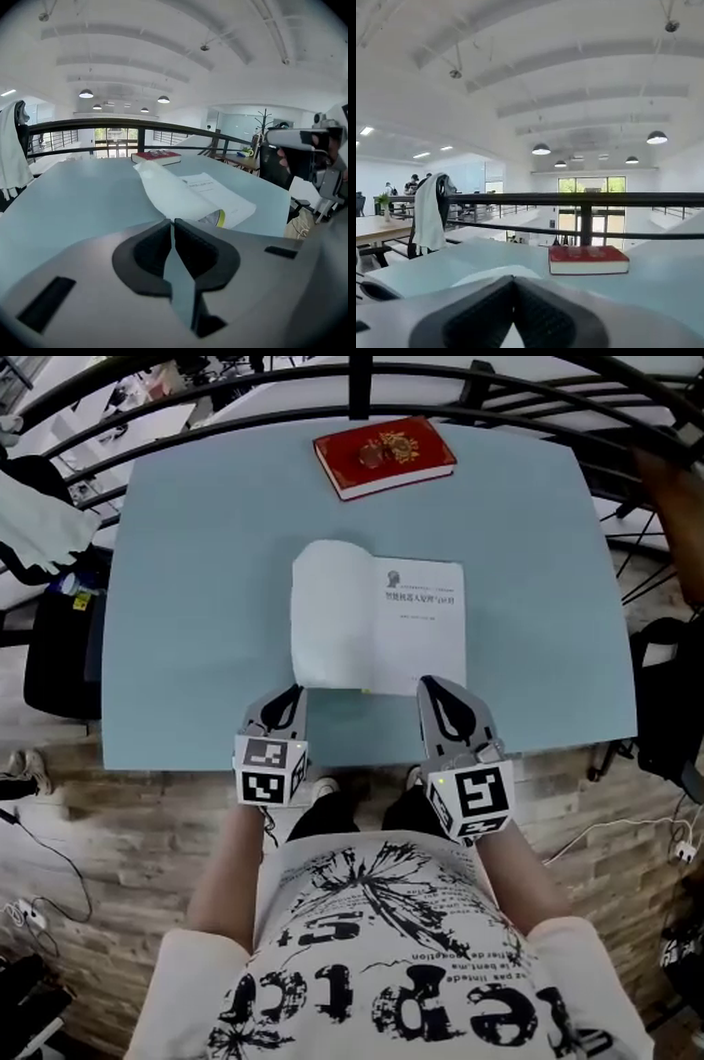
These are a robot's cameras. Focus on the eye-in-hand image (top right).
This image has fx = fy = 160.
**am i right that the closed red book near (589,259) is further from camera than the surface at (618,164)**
No.

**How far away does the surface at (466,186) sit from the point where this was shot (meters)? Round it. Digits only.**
5.22

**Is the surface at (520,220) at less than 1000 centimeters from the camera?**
Yes.

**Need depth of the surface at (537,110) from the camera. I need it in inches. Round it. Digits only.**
188

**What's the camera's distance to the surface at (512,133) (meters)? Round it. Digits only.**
5.84

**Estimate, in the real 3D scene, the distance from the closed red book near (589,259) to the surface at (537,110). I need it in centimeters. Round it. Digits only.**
480

